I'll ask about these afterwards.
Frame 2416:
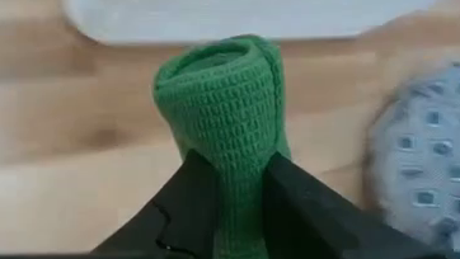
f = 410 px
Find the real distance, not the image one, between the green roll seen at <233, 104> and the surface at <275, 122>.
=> About 0.013 m
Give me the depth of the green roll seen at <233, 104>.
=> About 0.092 m
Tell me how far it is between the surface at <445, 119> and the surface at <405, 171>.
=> About 0.076 m
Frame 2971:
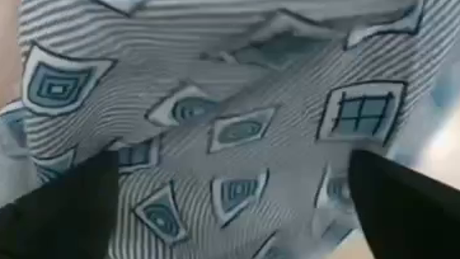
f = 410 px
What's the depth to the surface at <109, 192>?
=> About 0.096 m
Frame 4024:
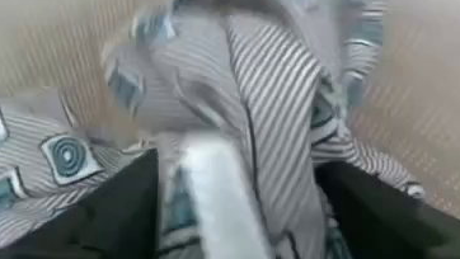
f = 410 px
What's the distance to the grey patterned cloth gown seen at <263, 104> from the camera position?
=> About 0.098 m
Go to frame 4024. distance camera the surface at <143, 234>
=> About 0.081 m
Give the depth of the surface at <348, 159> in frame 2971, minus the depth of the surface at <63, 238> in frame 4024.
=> 0.061 m
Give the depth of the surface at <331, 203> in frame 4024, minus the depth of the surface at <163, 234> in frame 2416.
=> 0.030 m
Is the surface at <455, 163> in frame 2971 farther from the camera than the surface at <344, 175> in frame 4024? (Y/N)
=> Y
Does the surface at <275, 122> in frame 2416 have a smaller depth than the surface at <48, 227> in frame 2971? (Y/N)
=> N
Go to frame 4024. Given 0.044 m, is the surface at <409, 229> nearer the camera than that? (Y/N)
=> N
